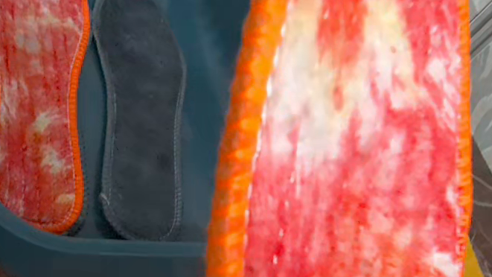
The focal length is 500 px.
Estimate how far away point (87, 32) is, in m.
0.38
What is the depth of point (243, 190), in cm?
8.2
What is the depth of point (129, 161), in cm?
35.6
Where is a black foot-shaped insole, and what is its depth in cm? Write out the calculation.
Location: (141, 59)
Edge pixels: (107, 111), (181, 108)
Apparent size = sqrt((181 - 107)^2 + (111 - 108)^2) = 74 px
Actual size: about 6.1 cm
Depth = focal length * actual size / apparent size = 500 * 6.1 / 74 = 41.2 cm
